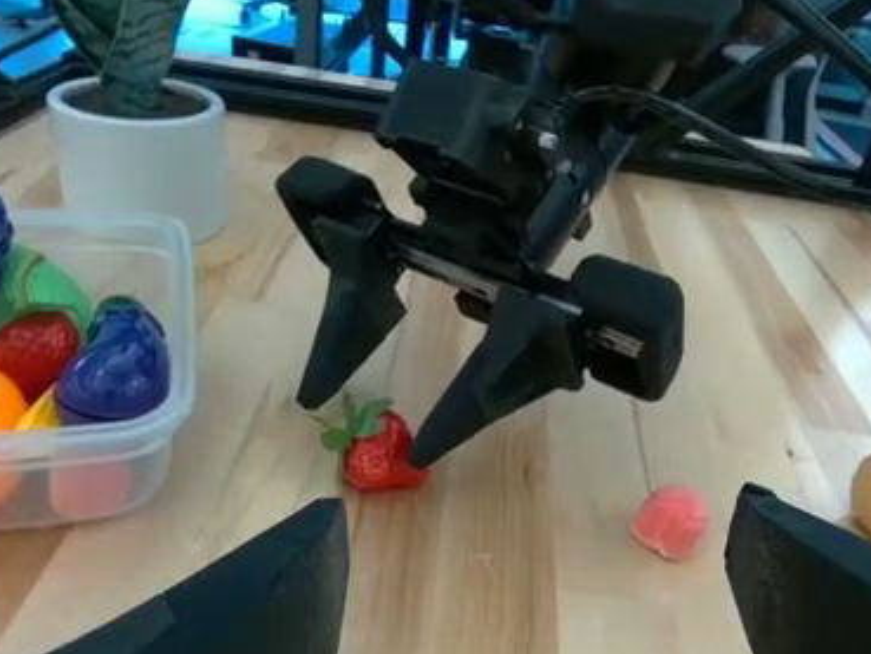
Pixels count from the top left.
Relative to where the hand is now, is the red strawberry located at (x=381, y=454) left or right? left
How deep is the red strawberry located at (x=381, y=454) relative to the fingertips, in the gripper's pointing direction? 173 mm
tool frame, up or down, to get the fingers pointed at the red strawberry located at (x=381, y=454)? down
